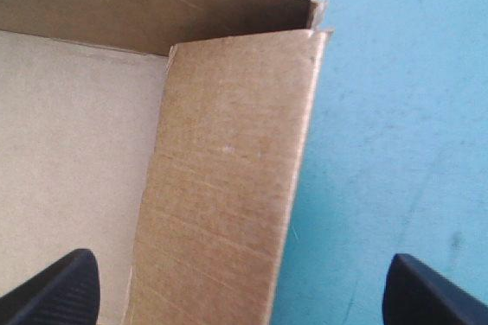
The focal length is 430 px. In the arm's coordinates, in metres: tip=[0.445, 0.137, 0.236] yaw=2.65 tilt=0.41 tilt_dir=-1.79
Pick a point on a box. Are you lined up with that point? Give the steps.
Box: pixel (95, 68)
Spot straight below the gripper: (253, 254)
Error right in the image: about -0.108 m
Error up in the image: about 0.099 m
Image right, in the arm's axes = (cos(yaw), sin(yaw)) = (cos(2.65), sin(2.65)) = (-0.882, 0.472)
Image up, in the arm's axes = (-sin(yaw), cos(yaw)) = (-0.472, -0.882)
Move = error right * image right + error up * image up = -0.108 * (-0.882, 0.472) + 0.099 * (-0.472, -0.882) = (0.049, -0.138) m
New position = tip + move = (0.445, 0.137) + (0.049, -0.138) = (0.494, -0.001) m
Distance to move = sqrt(0.049^2 + (-0.138)^2) = 0.146 m
Lined up (within 0.02 m)? 0.146 >= 0.02, so no
